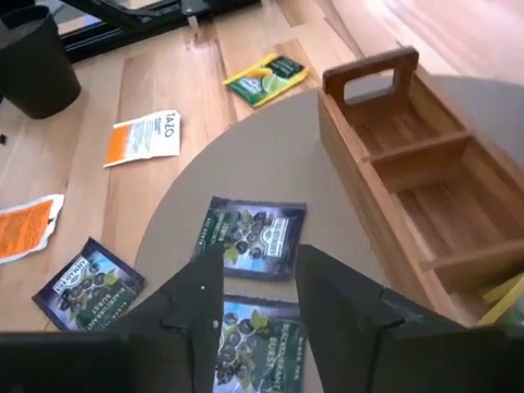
<question>If the yellow-green tea packet located at x=277, y=72 were slid to the dark blue-black square tea packet located at x=255, y=227, which way would it move in the image, down or up?
[A] down
[B] up</question>
<answer>A</answer>
<question>In the photo, do the fingertips sit to the right or to the left of the wooden tray located at x=462, y=219?
[A] right
[B] left</question>
<answer>B</answer>
<question>Is the wooden tray located at x=462, y=219 found to the left or right of the dark blue-black square tea packet located at x=255, y=227 in this wrist-cam image?
[A] left
[B] right</question>
<answer>B</answer>
<question>If only the yellow-green tea packet located at x=277, y=72 can move, must it move right to line up with the gripper?
[A] Yes
[B] No</question>
<answer>B</answer>
<question>Which is it for the yellow-green tea packet located at x=277, y=72 to reach the wooden tray located at x=462, y=219: farther from the camera, or closer to it?
[A] farther
[B] closer</question>
<answer>B</answer>
